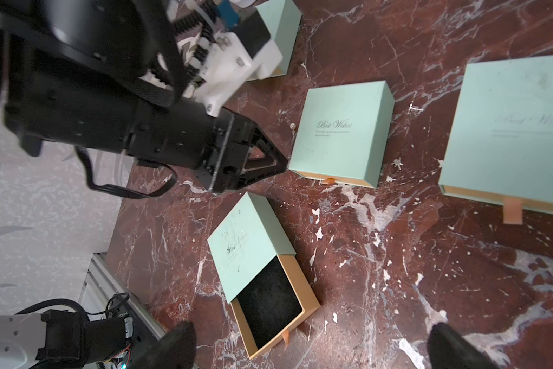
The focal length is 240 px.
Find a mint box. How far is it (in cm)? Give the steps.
Pixel: (271, 298)
Edges: (229, 211), (285, 332)
Size in the image = sqrt((285 - 229)^2 + (332 - 211)^2) = 133 px
Real size ≈ 14.9 cm
Distance from the camera = focal length * real size / size in the image = 240 * 14.9 / 133 = 26.9 cm
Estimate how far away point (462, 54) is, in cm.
22.2
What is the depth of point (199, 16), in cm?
18.8
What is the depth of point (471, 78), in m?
0.18
